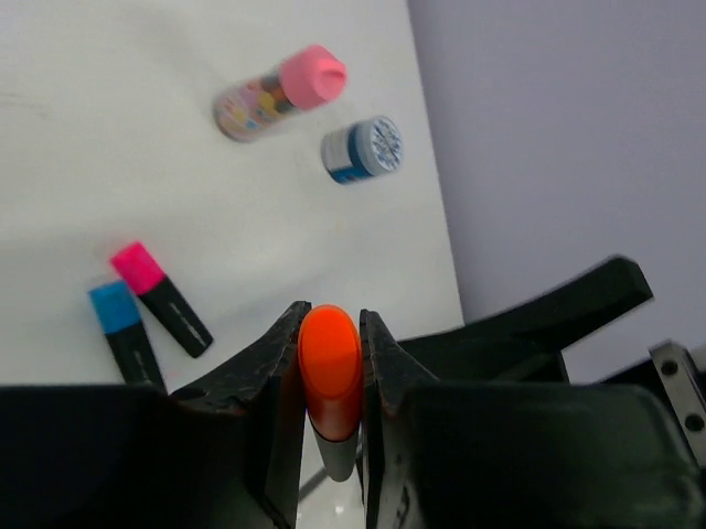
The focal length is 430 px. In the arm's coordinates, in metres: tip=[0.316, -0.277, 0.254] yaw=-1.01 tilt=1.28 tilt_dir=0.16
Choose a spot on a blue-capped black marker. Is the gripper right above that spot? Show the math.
Blue-capped black marker: at (114, 303)
Where the gripper would land: (70, 332)
Gap right in the image ≈ 0.020 m
Gap up in the image ≈ 0.022 m
Image right, in the arm's axes = (cos(yaw), sin(yaw)) = (cos(-1.01), sin(-1.01)) = (0.532, -0.847)
Image up, in the arm's axes = (-sin(yaw), cos(yaw)) = (0.847, 0.532)
Move = gap right * image right + gap up * image up = 0.020 * (0.532, -0.847) + 0.022 * (0.847, 0.532) = (0.029, -0.005) m
New position = tip + move = (0.316, -0.277) + (0.029, -0.005) = (0.345, -0.282) m
Distance to move = sqrt(0.029^2 + (-0.005)^2) = 0.029 m
Lined up (within 0.02 m)? 0.029 >= 0.02, so no
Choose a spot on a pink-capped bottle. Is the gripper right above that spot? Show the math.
Pink-capped bottle: at (307, 82)
Where the gripper would land: (70, 332)
Gap right in the image ≈ 0.087 m
Gap up in the image ≈ 0.184 m
Image right, in the arm's axes = (cos(yaw), sin(yaw)) = (cos(-1.01), sin(-1.01)) = (0.532, -0.847)
Image up, in the arm's axes = (-sin(yaw), cos(yaw)) = (0.847, 0.532)
Move = gap right * image right + gap up * image up = 0.087 * (0.532, -0.847) + 0.184 * (0.847, 0.532) = (0.202, 0.024) m
New position = tip + move = (0.316, -0.277) + (0.202, 0.024) = (0.518, -0.253) m
Distance to move = sqrt(0.202^2 + 0.024^2) = 0.203 m
Lined up (within 0.02 m)? 0.203 >= 0.02, so no
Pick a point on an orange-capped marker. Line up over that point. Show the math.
Orange-capped marker: at (329, 341)
Where the gripper would land: (70, 332)
Gap right in the image ≈ -0.037 m, after correcting for the viewing angle (in raw pixels, the point is right of the landing spot)
Gap up in the image ≈ -0.010 m
Image right, in the arm's axes = (cos(yaw), sin(yaw)) = (cos(-1.01), sin(-1.01)) = (0.532, -0.847)
Image up, in the arm's axes = (-sin(yaw), cos(yaw)) = (0.847, 0.532)
Move = gap right * image right + gap up * image up = -0.037 * (0.532, -0.847) + (-0.010) * (0.847, 0.532) = (-0.028, 0.026) m
New position = tip + move = (0.316, -0.277) + (-0.028, 0.026) = (0.288, -0.251) m
Distance to move = sqrt((-0.028)^2 + 0.026^2) = 0.038 m
Lined up before moving (within 0.02 m)? 0.038 >= 0.02, so no
